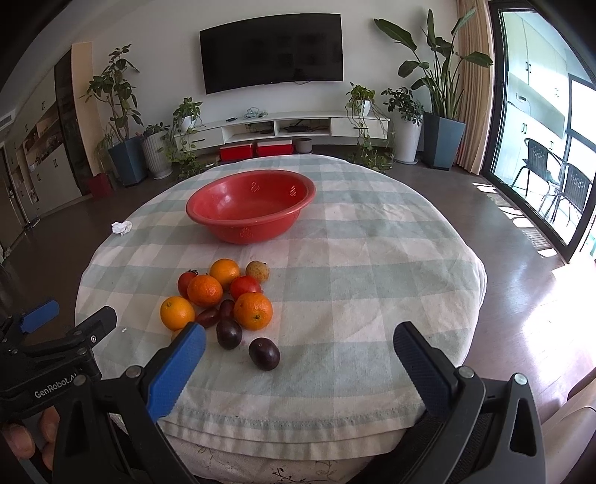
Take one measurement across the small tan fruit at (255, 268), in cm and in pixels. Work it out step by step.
Actual size: about 2.8 cm
Opposite edges: (248, 264), (268, 276)
Size in the image = sqrt((268 - 248)^2 + (276 - 264)^2) = 23 px
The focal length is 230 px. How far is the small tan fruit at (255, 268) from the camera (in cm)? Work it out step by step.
Distance from the camera = focal length * actual size / size in the image = 230 * 2.8 / 23 = 28.0 cm
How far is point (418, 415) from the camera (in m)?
0.137
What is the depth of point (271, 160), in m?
0.612
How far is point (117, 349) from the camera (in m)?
0.193
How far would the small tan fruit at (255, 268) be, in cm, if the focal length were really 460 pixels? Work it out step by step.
Distance from the camera = focal length * actual size / size in the image = 460 * 2.8 / 23 = 56.0 cm
